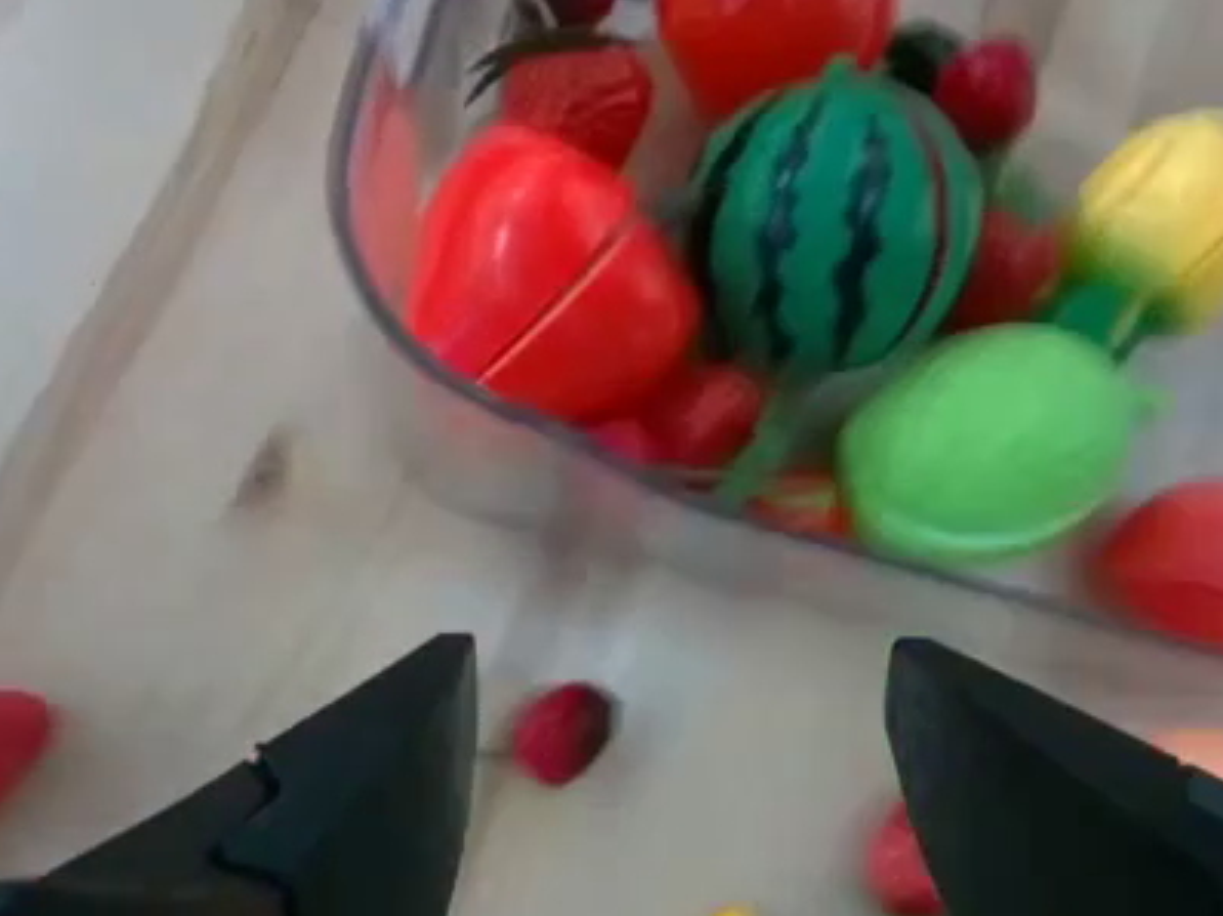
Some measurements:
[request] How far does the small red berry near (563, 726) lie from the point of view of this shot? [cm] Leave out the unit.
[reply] 20.2
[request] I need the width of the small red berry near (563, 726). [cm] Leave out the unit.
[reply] 2.2
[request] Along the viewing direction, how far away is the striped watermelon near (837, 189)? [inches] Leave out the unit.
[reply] 7.3
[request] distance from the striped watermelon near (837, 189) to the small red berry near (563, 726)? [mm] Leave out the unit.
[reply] 117
